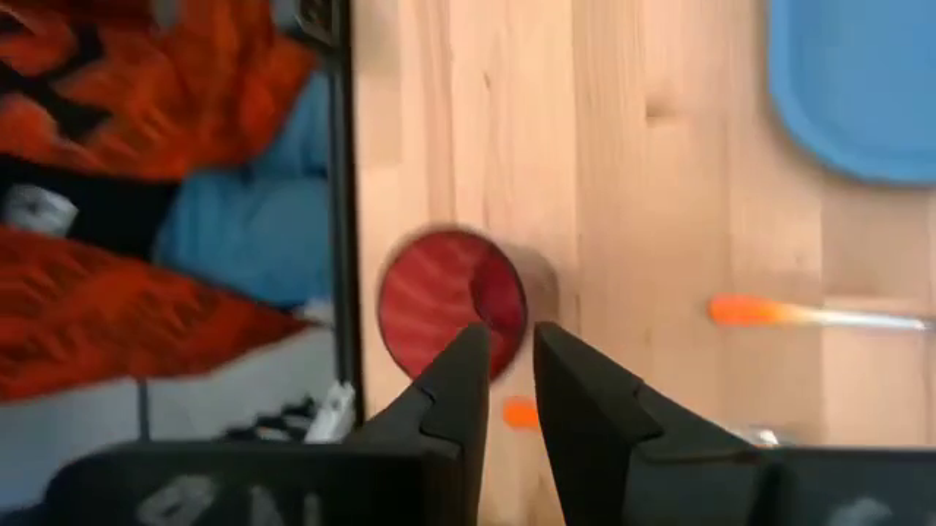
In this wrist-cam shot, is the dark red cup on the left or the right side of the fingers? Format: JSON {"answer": "left"}
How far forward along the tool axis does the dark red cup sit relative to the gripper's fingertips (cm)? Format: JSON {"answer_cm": 12.9}
